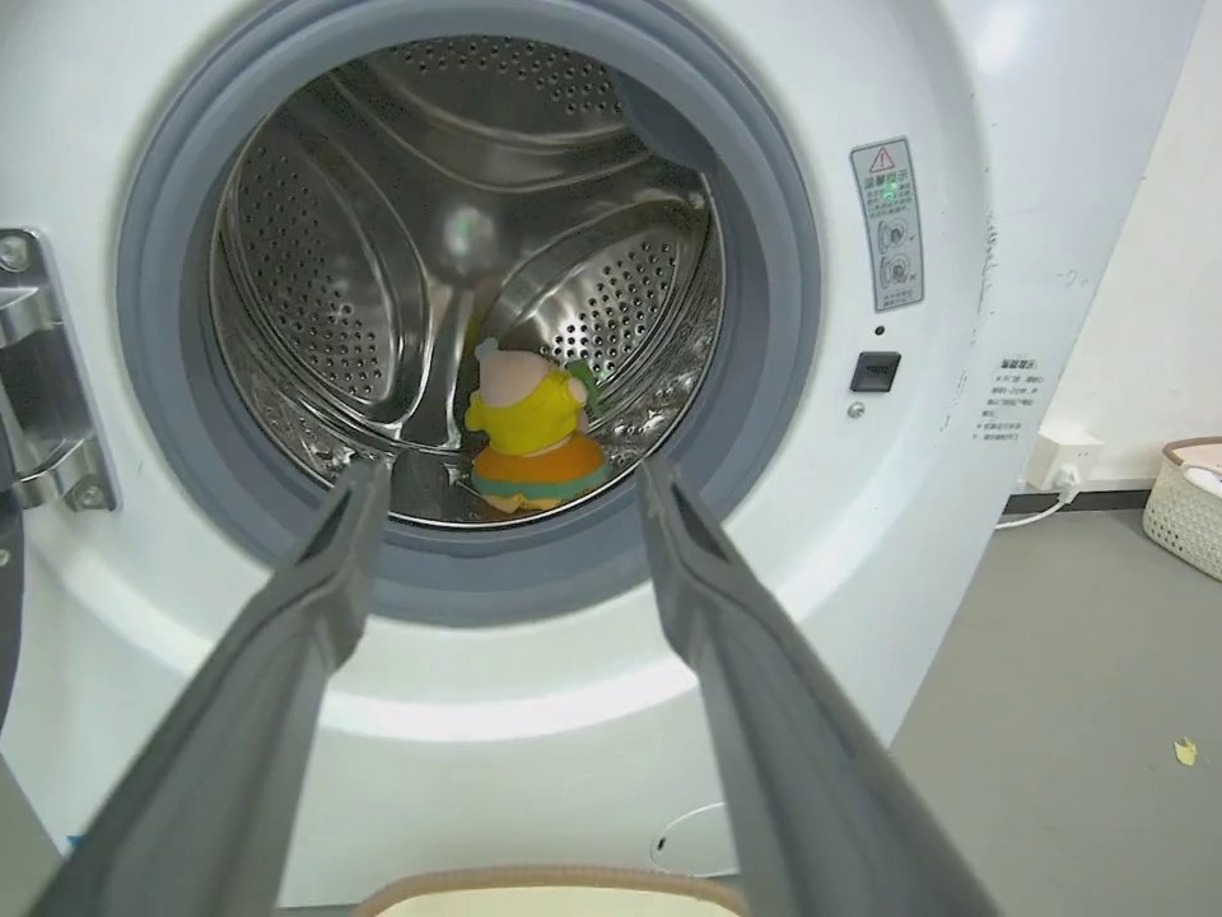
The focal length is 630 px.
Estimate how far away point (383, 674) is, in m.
0.398
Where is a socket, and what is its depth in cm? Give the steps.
Location: (1067, 447)
Opposite edges: (1052, 489), (1075, 426)
Apparent span = sqrt((1075 - 1052)^2 + (489 - 426)^2) = 67 px
Actual span: about 11.3 cm
Distance = focal length * actual span / apparent span = 630 * 11.3 / 67 = 106.3 cm
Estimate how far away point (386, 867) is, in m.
0.469
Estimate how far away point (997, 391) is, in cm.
31.6
